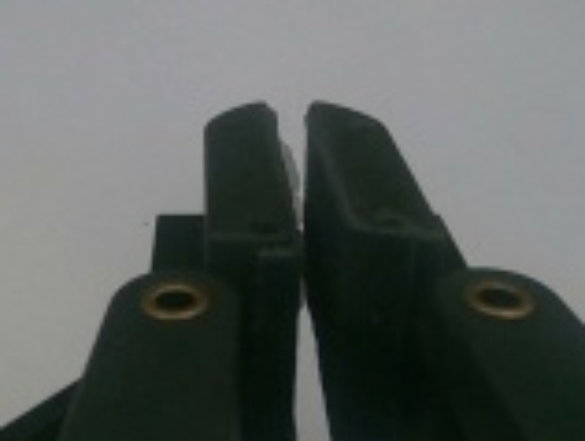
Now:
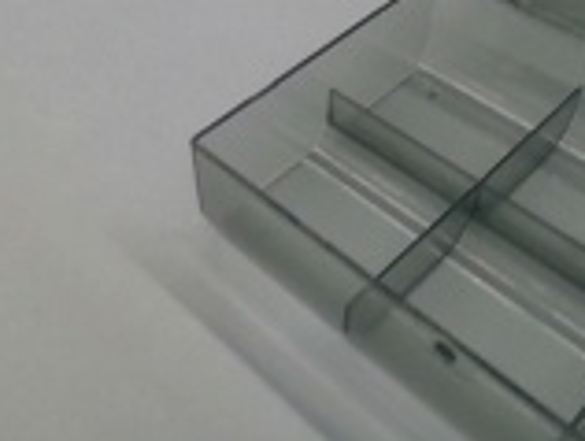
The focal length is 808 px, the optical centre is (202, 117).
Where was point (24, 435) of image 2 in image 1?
out of view
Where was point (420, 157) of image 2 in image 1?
out of view
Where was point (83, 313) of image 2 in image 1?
out of view
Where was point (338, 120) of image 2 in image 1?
out of view
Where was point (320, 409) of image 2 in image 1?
out of view
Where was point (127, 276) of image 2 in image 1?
out of view
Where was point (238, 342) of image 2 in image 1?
out of view
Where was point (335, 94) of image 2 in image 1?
out of view
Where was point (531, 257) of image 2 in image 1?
out of view
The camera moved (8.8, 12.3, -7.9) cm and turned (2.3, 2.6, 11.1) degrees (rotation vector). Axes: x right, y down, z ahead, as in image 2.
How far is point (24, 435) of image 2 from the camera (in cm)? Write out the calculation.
Match in image 1: out of view, so can't triangulate
Depth by eye: about 22.1 cm
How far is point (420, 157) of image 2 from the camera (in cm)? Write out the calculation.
Match in image 1: out of view, so can't triangulate
Depth by eye: about 26.0 cm
